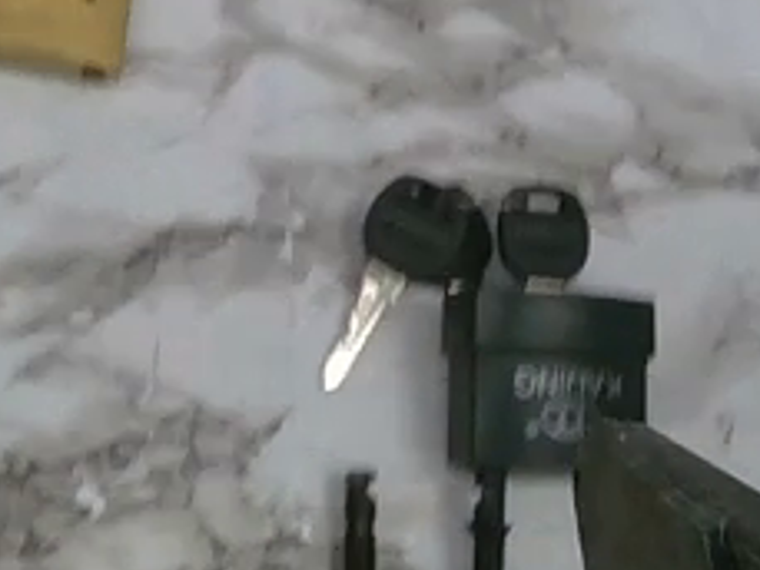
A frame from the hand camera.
Using only one horizontal arrow key, which one, left or right, walks a crosshair from the key located at (545, 230) onto the silver blade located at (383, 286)?

Left

Is the strip of image to the left of the key located at (545, 230) narrower than the strip to its right?

No

